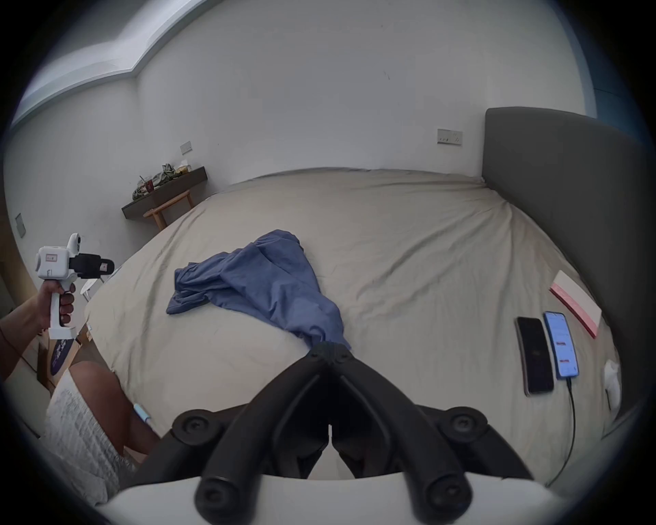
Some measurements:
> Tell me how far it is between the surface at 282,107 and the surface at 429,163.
1057 mm
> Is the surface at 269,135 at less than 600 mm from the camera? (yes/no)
no
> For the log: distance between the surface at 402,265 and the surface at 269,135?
1344 mm
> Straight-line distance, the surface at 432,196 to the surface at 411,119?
643 mm
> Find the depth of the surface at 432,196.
713 mm
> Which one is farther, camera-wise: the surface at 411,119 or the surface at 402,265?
the surface at 411,119
